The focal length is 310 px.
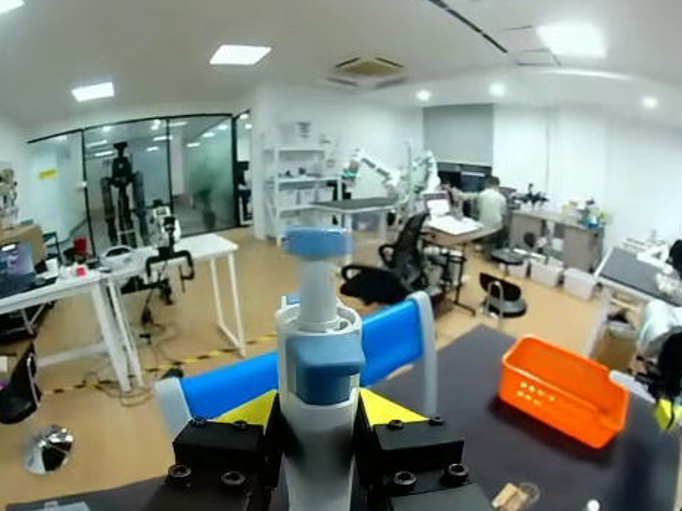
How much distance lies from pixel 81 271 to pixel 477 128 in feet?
19.771

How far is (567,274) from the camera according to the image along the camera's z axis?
2.879 metres

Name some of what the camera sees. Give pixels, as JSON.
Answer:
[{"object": "pipette", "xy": [318, 498]}]

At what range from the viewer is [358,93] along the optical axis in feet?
16.000

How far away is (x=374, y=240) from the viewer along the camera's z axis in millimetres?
4785

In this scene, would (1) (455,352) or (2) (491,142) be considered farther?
(2) (491,142)

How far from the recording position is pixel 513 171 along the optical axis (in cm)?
472.0

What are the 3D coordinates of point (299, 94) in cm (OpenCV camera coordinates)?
(-60.7, -256.2, 447.9)

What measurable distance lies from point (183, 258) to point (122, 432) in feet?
3.294

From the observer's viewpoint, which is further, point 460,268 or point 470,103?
point 470,103

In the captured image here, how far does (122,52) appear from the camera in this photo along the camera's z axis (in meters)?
2.085

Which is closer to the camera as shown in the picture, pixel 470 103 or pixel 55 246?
pixel 55 246

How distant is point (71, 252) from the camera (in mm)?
3521

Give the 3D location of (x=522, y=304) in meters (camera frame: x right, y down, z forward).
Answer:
(1.197, 0.297, 1.795)

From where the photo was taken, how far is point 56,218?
11.989 ft

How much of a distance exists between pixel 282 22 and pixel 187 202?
12.689ft

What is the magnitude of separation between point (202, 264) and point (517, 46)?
4564 millimetres

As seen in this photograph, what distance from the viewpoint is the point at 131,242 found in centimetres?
249.4
